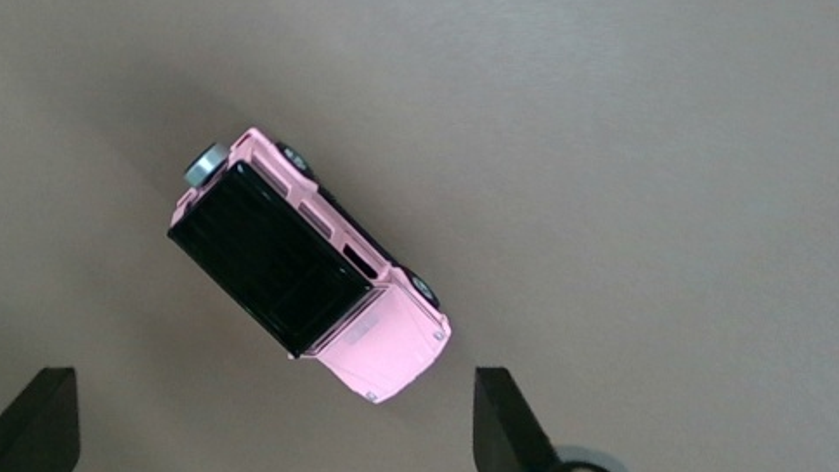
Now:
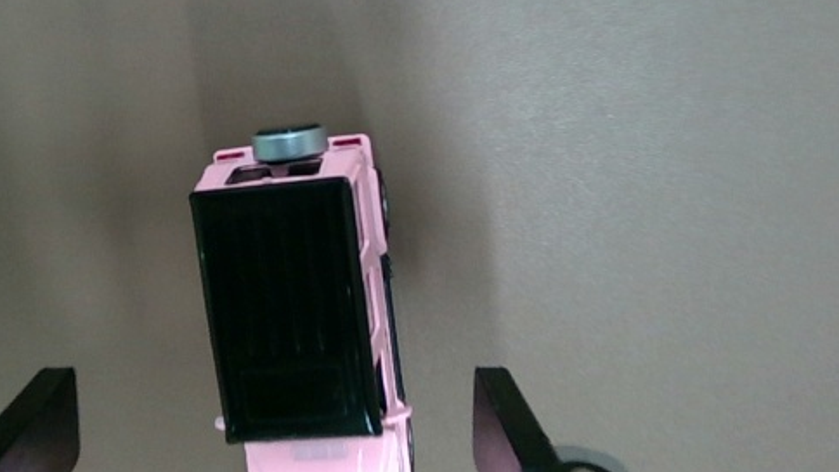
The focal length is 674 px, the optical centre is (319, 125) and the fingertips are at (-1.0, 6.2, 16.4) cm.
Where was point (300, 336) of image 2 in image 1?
[286, 265]
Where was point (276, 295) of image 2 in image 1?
[255, 253]
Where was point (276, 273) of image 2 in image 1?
[245, 240]
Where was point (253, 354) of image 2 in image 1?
[269, 296]
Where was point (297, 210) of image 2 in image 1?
[228, 196]
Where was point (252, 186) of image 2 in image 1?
[195, 203]
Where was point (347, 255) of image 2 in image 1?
[275, 201]
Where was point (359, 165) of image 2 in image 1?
[252, 147]
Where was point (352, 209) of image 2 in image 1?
[258, 173]
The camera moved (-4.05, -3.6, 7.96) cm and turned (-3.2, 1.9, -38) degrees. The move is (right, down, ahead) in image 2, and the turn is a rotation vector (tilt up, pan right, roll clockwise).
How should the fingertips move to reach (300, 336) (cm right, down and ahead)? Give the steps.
Match in image 1: (286, 265)
Lens distortion: small
Without the rotation = (286, 265) rotated by (3.2, -1.9, 38) degrees = (199, 173)
Shift in y = 173 − 336 = -163 px
Pixels from centre = 173 − 125 = 48 px
Depth = (focal length × move down − pixels from centre × move ahead) ÷ shift = (674 × (-3.6) − 48 × 7.96) ÷ (-163) = (-2426.4 − 382.08) ÷ (-163) = -2808.48 ÷ (-163) = 17.2 cm
Right of the camera = (x − centre x) × depth ÷ focal length = (300 − 319) × 17.2 ÷ 674 = -0.5 cm
Down from the camera = (y − centre y) × depth ÷ focal length = (336 − 125) × 17.2 ÷ 674 = 5.4 cm
Offset = (right, down, depth) − fingertips = (-0.5, 5.4, 17.2) − (-1.0, 6.2, 16.4) = (0.5, -0.8, 0.8) cm
Between the fingers? maybe
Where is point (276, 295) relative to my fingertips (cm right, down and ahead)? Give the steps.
Match in image 1: (255, 253)
Lens distortion: small
Without the rotation = (255, 253) rotated by (3.2, -1.9, 38) degrees = (181, 144)
Shift in y = 144 − 295 = -151 px
Pixels from centre = 144 − 125 = 19 px
Depth = (focal length × move down − pixels from centre × move ahead) ÷ shift = (674 × (-3.6) − 19 × 7.96) ÷ (-151) = (-2426.4 − 151.24) ÷ (-151) = -2577.64 ÷ (-151) = 17.1 cm
Right of the camera = (x − centre x) × depth ÷ focal length = (276 − 319) × 17.1 ÷ 674 = -1.1 cm
Down from the camera = (y − centre y) × depth ÷ focal length = (295 − 125) × 17.1 ÷ 674 = 4.3 cm
Offset = (right, down, depth) − fingertips = (-1.1, 4.3, 17.1) − (-1.0, 6.2, 16.4) = (-0.1, -1.9, 0.7) cm
Between the fingers? no
